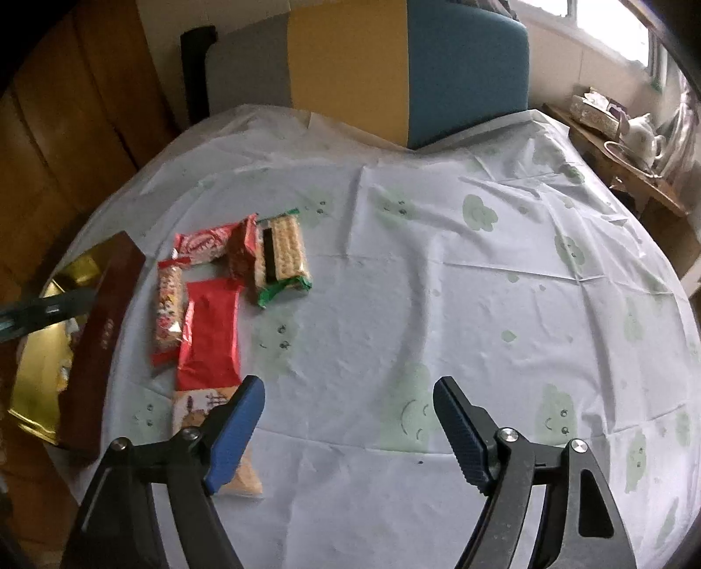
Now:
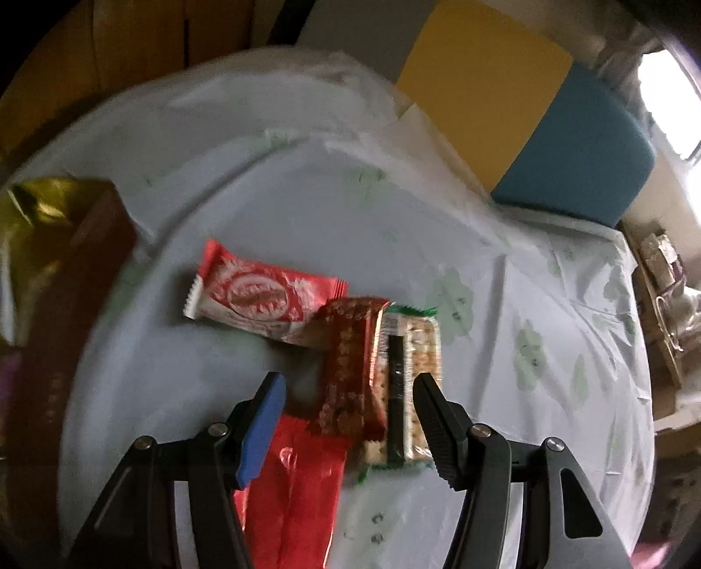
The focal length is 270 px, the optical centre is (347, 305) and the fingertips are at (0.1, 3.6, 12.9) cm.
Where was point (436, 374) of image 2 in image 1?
[295, 235]
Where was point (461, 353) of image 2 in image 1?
[325, 226]
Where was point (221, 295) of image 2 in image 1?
[185, 250]
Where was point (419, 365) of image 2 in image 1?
[282, 235]
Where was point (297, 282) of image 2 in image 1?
[217, 230]
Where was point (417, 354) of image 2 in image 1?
[281, 231]
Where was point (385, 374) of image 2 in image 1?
[262, 245]
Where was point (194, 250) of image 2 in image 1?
[173, 246]
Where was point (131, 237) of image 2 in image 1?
[142, 257]
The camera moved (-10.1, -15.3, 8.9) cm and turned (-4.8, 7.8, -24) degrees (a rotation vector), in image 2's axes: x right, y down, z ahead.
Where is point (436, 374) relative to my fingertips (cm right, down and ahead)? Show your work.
Same point in image 1: (295, 235)
Lens distortion: small
With the camera's turn undone = (295, 235) rotated by (4.8, -7.8, 24) degrees = (295, 184)
Parallax in y = 184 - 374 = -190 px
Pixels from centre = 184 - 305 = -121 px
Depth = (focal length · move down - pixels from centre · move ahead) / parallax = (270 · (-15.3) - (-121) · 8.9) / (-190) = (-4131 - (-1076.9)) / (-190) = -3054.1 / (-190) = 16.1 cm
Right of the camera ≈ 5.6 cm
Down from the camera ≈ 4.4 cm
From the fingertips = (right, down, depth) - fingertips = (5.6, 4.4, 16.1) - (0.1, 3.6, 12.9) = (5.5, 0.8, 3.2) cm
Between the fingers? no
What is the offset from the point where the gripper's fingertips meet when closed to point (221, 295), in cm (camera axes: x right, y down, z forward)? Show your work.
Same point in image 1: (185, 250)
Lens distortion: too large to triangulate
Depth ≈ 13.9 cm
Right of the camera ≈ -7.1 cm
Down from the camera ≈ -0.5 cm
From the fingertips = (right, down, depth) - fingertips = (-7.1, -0.5, 13.9) - (0.1, 3.6, 12.9) = (-7.2, -4.1, 1.0) cm
Between the fingers? no
